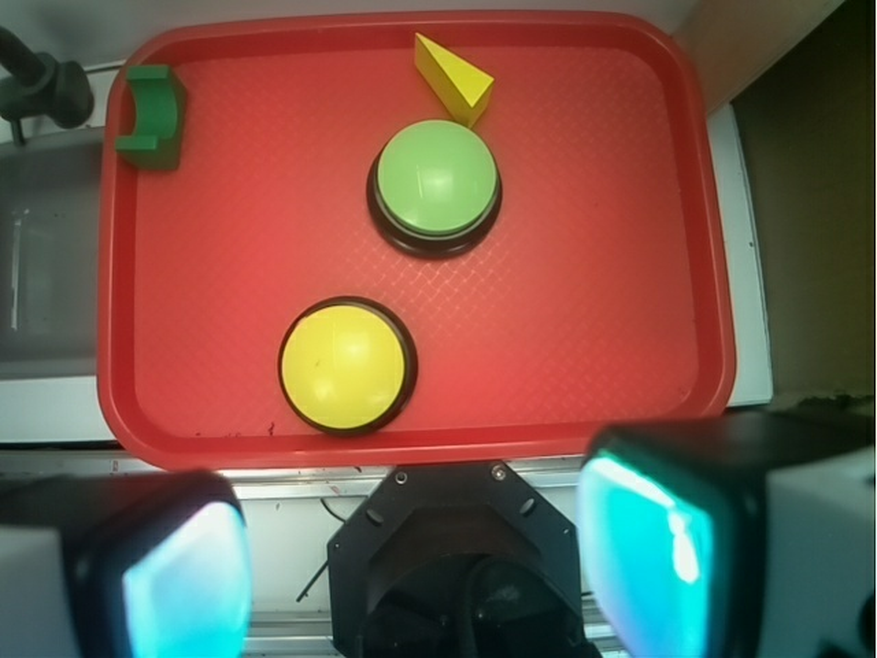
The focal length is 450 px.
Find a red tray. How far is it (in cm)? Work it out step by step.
Location: (617, 274)
Edge pixels: (100, 253), (718, 222)
Apparent size = sqrt((718 - 100)^2 + (253 - 222)^2) = 619 px
Actual size ≈ 41.5 cm
Depth = focal length * actual size / apparent size = 450 * 41.5 / 619 = 30.2 cm
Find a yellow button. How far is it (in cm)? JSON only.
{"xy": [346, 365], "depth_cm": 26.5}
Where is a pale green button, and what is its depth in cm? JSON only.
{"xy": [435, 183], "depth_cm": 27.9}
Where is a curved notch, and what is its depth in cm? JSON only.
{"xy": [152, 115], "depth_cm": 29.8}
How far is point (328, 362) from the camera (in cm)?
26.5
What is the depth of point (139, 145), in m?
0.286
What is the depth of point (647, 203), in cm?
31.0
